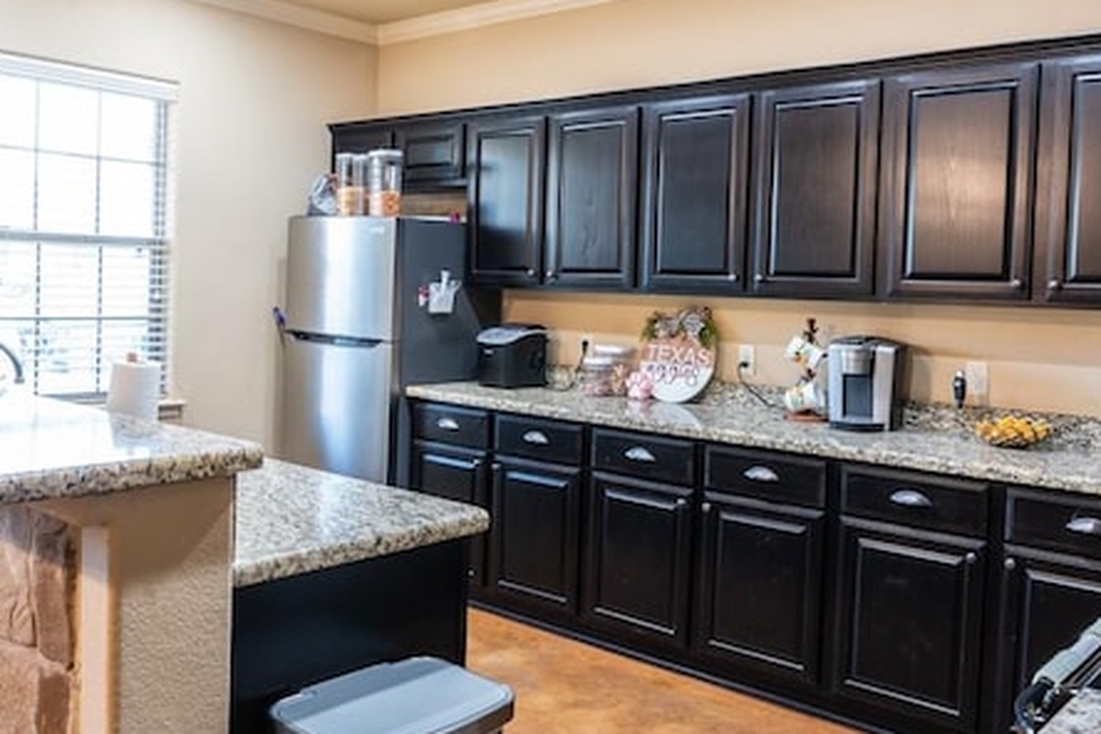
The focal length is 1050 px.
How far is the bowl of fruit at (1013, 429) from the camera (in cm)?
335.4
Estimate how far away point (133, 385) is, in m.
2.25
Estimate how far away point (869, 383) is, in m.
3.63
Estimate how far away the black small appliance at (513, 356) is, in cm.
470.3
